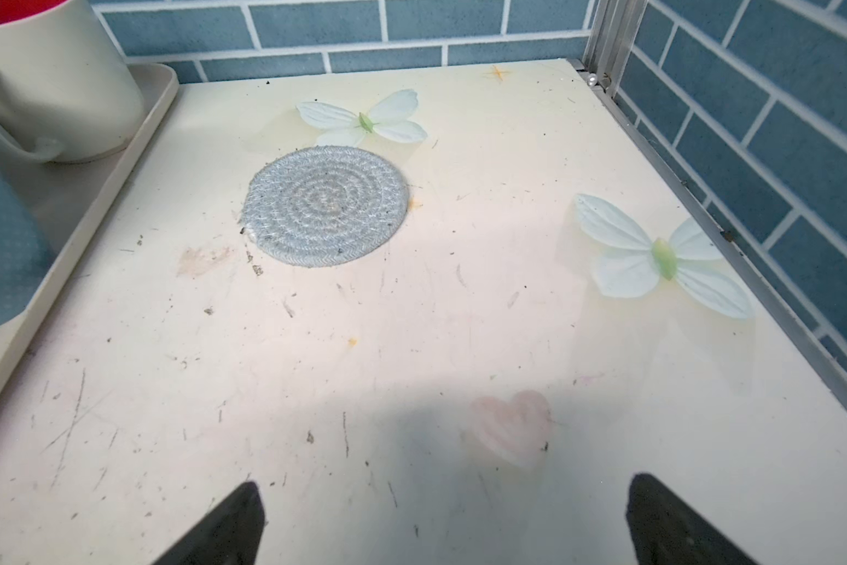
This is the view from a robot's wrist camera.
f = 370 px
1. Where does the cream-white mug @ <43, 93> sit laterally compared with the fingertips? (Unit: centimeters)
Left 24.2 cm
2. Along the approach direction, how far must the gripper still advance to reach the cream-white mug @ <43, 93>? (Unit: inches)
7.6 in
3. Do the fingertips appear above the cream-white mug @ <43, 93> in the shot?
No
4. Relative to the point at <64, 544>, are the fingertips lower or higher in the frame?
Higher
